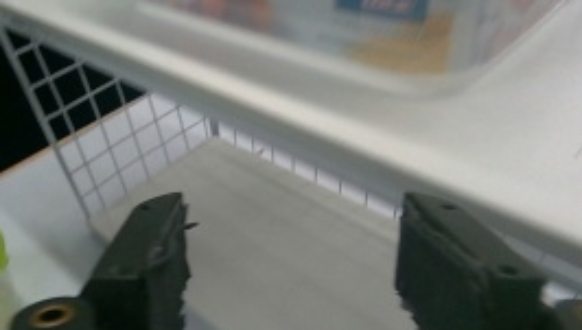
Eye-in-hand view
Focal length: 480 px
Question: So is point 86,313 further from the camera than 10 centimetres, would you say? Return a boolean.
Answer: False

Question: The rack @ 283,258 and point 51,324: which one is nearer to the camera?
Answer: point 51,324

